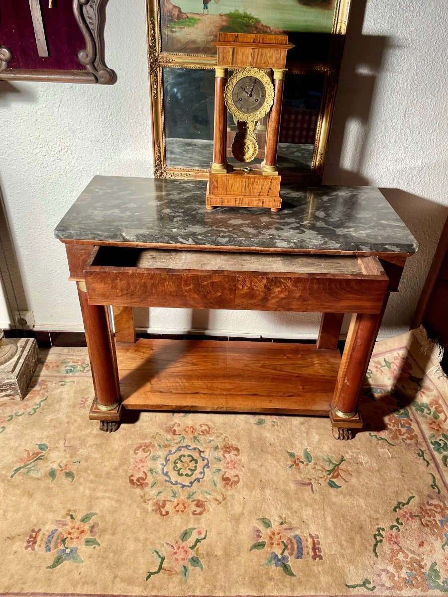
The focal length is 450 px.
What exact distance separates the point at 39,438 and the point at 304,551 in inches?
41.1

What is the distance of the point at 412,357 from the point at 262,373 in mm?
720

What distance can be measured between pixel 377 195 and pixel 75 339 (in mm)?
1519

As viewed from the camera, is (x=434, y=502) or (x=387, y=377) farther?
(x=387, y=377)

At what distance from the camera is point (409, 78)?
5.33 feet

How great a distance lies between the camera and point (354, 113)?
5.56ft

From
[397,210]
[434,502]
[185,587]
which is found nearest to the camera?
[185,587]

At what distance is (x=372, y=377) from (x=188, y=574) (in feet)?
3.81

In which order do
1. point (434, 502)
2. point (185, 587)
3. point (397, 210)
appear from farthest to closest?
point (397, 210) → point (434, 502) → point (185, 587)

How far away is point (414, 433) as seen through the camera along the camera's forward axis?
70.8 inches

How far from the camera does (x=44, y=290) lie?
207 centimetres

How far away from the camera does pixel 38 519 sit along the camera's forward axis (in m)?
1.45

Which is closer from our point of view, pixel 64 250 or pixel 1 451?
pixel 1 451

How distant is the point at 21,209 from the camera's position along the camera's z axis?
1874mm

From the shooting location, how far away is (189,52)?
1.57 metres

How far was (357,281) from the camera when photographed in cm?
129

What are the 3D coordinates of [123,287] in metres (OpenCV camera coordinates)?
(-0.29, -0.03, 1.31)

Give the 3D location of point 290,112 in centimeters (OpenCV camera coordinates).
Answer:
(25, -69, 166)

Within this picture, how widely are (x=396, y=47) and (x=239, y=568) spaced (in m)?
1.80

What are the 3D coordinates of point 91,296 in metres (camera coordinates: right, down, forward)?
(-0.39, -0.01, 1.32)

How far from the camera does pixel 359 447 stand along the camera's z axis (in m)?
1.74

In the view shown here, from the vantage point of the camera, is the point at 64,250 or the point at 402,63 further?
the point at 64,250

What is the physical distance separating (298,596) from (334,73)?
170 cm
